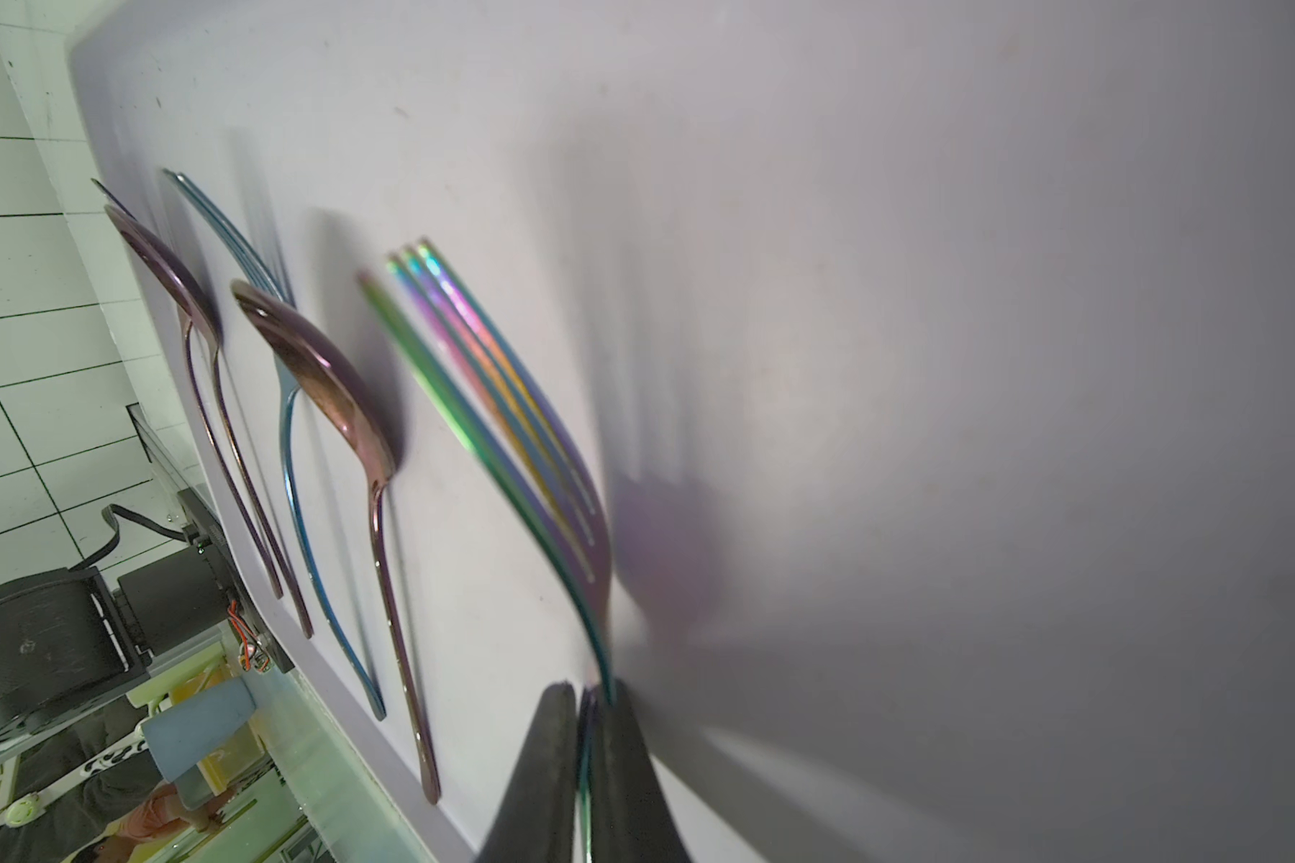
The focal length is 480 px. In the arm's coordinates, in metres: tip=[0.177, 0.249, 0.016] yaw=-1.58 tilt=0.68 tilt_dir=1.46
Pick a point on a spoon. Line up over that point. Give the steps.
Spoon: at (324, 372)
Spot straight below the gripper: (603, 698)
Offset right in the picture ≈ -0.063 m
Offset up in the picture ≈ 0.055 m
Picture right, in the arm's axes = (cos(yaw), sin(yaw)) = (cos(-1.58), sin(-1.58)) = (-0.009, -1.000)
Picture up, in the arm's axes = (-sin(yaw), cos(yaw)) = (1.000, -0.009)
Move = offset right × picture right + offset up × picture up = -0.063 × (-0.009, -1.000) + 0.055 × (1.000, -0.009) = (0.056, 0.063) m
New position = tip + move = (0.177, 0.249) + (0.056, 0.063) = (0.233, 0.312) m
Length of the move = √(0.056² + 0.063²) = 0.084 m
Lined up before moving (within 0.02 m)? 0.084 ≥ 0.02, so no
